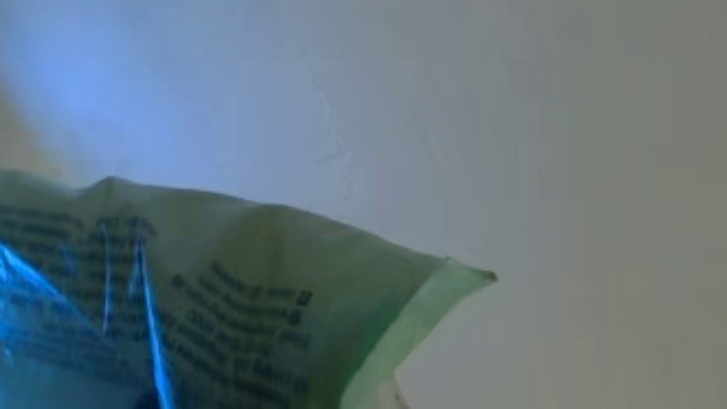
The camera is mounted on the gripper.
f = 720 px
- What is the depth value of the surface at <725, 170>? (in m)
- 0.191 m
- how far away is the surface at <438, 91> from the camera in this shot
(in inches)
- 7.2 in
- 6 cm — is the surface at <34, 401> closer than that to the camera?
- no
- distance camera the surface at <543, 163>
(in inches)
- 7.6 in
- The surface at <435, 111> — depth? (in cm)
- 18.5 cm
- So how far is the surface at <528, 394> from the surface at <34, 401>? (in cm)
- 17.3 cm
